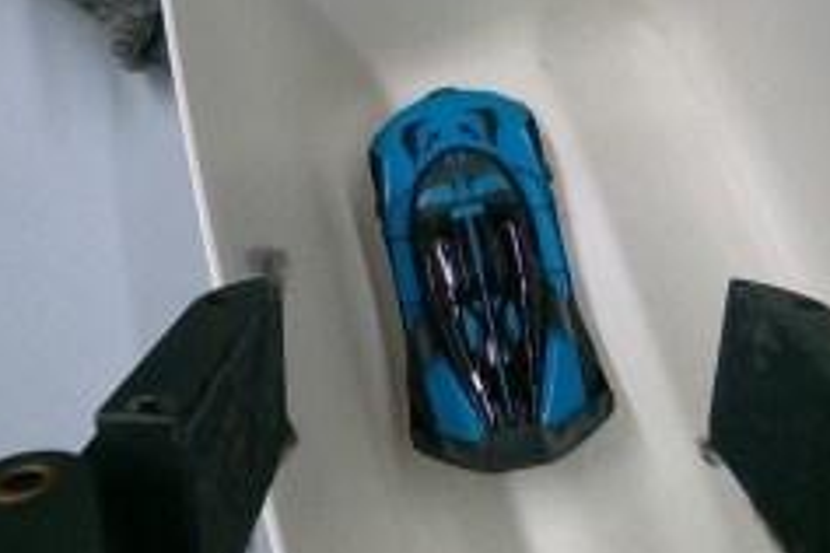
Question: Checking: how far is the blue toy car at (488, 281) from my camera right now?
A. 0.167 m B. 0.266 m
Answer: B. 0.266 m

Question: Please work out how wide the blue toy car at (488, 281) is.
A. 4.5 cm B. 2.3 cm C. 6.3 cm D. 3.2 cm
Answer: C. 6.3 cm

